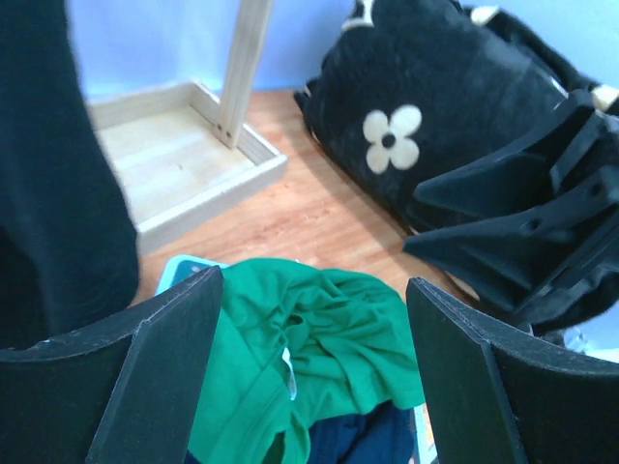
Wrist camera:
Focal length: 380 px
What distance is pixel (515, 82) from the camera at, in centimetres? 52.4 cm
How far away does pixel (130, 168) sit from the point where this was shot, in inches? 21.6 in
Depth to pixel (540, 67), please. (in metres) 0.557 m
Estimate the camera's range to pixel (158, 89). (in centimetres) 61.6 cm
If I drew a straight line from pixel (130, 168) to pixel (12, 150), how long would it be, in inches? 17.9 in
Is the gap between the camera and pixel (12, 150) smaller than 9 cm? nope
